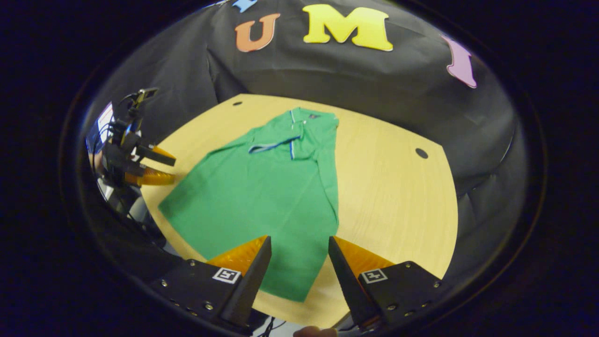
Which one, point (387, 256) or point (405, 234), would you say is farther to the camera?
point (405, 234)

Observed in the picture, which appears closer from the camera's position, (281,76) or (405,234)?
(405,234)

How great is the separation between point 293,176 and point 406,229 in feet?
0.939

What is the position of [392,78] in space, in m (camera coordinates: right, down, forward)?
(0.339, -0.390, 0.361)

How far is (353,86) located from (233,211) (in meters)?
0.626

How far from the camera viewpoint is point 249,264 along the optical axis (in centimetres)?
8.6

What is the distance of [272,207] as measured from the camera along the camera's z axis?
0.284 metres

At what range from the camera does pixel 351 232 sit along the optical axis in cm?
24.4

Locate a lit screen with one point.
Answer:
(102, 124)

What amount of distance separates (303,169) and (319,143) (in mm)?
110

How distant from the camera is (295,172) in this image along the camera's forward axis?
13.49 inches

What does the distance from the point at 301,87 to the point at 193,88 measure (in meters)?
0.695

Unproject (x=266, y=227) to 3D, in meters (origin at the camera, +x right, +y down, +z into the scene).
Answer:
(-0.063, 0.115, 0.254)

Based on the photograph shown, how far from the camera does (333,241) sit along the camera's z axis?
0.433 ft

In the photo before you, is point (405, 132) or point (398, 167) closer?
point (398, 167)

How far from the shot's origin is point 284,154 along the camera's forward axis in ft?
1.258

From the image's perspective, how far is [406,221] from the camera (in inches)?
9.58

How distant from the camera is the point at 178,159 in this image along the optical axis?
0.387 meters
